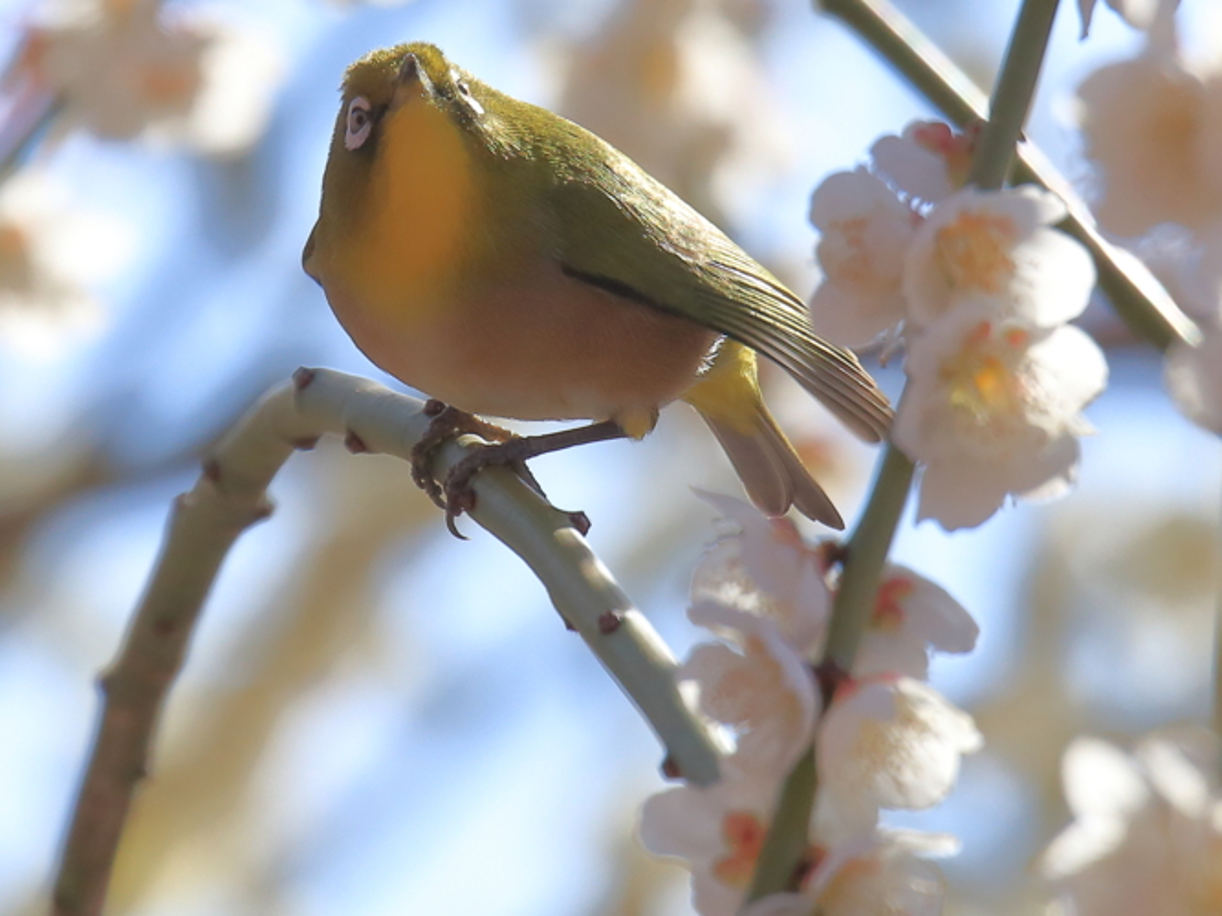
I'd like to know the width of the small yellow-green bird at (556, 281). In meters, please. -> 0.051
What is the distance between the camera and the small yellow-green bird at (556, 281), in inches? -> 15.7
